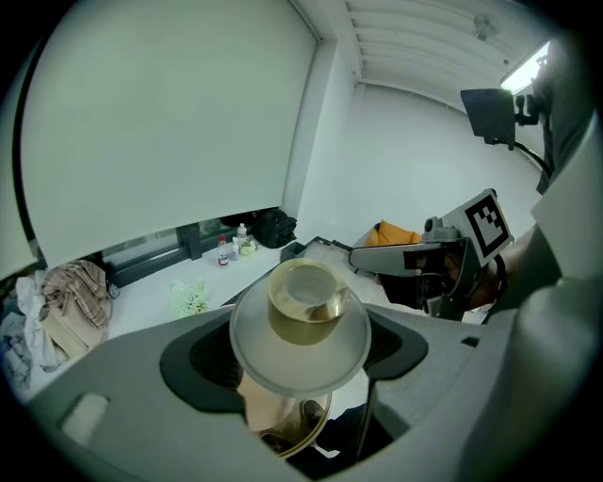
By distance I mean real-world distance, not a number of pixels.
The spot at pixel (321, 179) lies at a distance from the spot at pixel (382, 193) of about 0.948 m.
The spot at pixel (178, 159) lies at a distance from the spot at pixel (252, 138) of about 0.512 m.
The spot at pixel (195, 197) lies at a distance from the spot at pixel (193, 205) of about 0.049 m.
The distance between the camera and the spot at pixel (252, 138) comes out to 0.834 m.
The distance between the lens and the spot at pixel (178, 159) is 0.517 m.
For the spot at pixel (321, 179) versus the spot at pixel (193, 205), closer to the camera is the spot at pixel (193, 205).
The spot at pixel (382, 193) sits 1.819 m from the camera.
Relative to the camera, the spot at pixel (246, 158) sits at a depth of 0.866 m.
